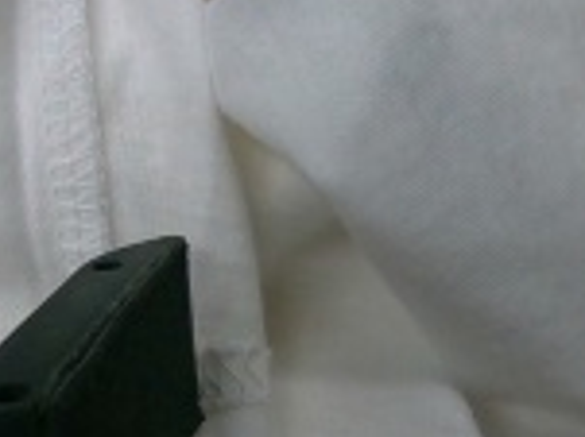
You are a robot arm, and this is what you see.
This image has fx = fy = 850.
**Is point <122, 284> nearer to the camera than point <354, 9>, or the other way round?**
point <122, 284>

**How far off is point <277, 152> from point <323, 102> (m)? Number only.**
0.008

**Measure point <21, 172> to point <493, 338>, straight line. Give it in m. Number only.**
0.062

